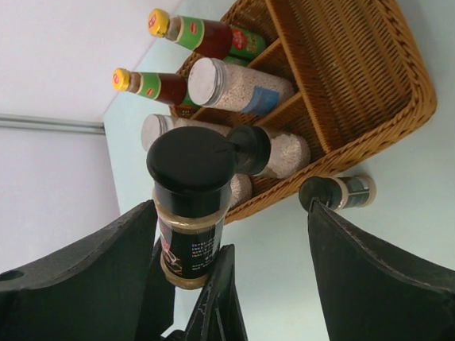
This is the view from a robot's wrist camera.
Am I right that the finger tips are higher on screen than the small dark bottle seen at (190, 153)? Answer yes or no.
no
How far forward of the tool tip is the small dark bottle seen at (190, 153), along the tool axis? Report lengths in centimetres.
about 2.3 cm
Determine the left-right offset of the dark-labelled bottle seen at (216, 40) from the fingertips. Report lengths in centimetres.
2.2 cm left
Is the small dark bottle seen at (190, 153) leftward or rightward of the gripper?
left
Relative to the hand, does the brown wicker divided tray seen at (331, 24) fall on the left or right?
right
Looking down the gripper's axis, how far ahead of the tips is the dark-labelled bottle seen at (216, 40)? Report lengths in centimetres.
about 34.4 cm
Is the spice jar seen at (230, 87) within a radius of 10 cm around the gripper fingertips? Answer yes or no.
no
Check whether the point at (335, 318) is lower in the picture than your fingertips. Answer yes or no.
yes
